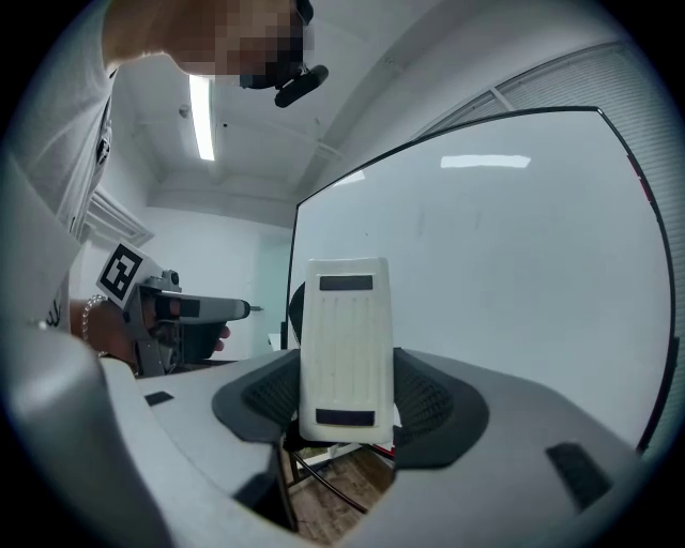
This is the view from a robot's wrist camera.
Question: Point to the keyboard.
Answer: Can't see any keyboard

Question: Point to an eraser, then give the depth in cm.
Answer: (x=346, y=344), 8 cm

